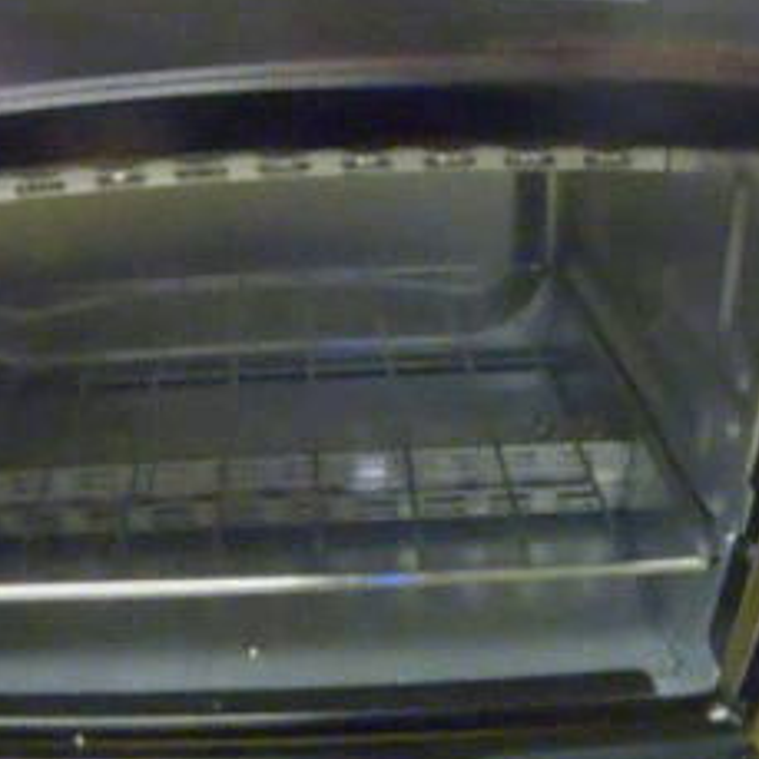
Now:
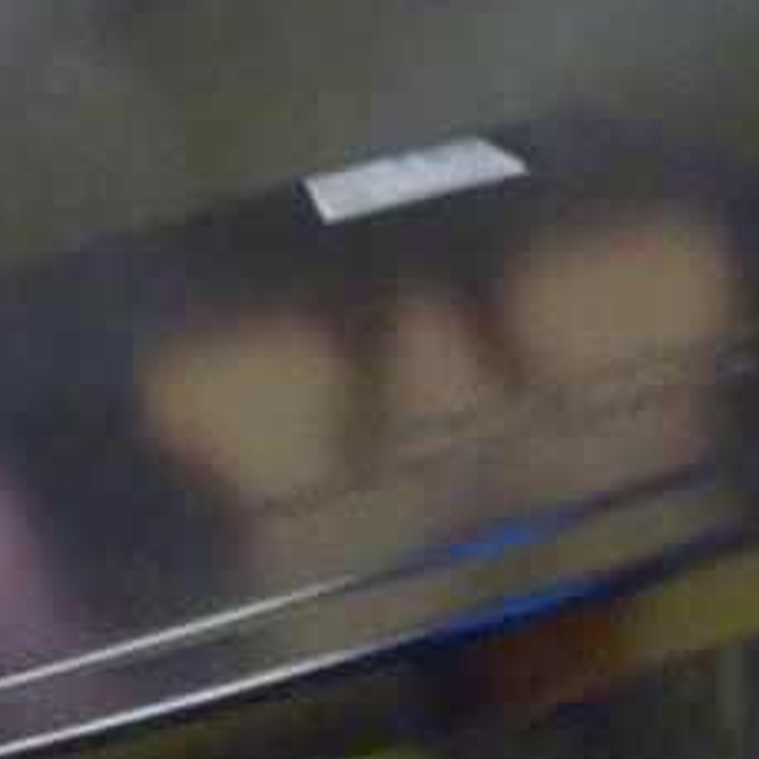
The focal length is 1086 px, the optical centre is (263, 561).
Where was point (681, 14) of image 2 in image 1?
out of view
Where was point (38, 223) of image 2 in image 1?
[199, 13]
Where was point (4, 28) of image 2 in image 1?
out of view
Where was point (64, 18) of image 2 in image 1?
out of view
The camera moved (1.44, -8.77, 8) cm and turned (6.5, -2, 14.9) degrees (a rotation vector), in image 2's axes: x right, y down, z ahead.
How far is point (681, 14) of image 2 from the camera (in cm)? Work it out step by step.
Same point in image 1: out of view, so can't triangulate
Depth by eye ~ 48.3 cm
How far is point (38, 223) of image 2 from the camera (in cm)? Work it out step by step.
Same point in image 1: (199, 13)
Lens distortion: too large to triangulate
Depth by eye ~ 54.3 cm
